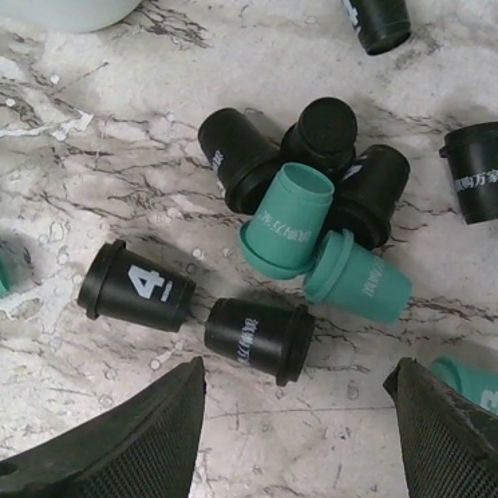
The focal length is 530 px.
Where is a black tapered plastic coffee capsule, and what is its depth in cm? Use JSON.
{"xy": [265, 336], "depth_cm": 21.8}
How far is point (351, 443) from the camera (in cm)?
24.6
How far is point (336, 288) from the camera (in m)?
0.224
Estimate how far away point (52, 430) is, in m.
0.236
